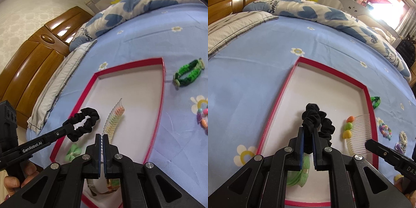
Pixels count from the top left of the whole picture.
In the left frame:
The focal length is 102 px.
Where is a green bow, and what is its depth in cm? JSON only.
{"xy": [72, 152], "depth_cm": 19.2}
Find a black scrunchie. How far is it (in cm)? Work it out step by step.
Position in the image: (86, 123)
Endpoints: (74, 113), (88, 133)
Apparent size = sqrt((88 - 74)**2 + (133 - 113)**2) = 24 px
True size ~ 4.9 cm
Distance = focal length * true size / apparent size = 102 * 4.9 / 24 = 20.8 cm
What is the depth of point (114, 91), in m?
0.24
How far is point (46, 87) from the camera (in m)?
0.70
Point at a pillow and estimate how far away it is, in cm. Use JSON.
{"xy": [58, 83], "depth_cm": 53.9}
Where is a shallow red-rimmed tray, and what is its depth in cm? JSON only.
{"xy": [163, 83], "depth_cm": 13.0}
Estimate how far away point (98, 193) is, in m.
0.12
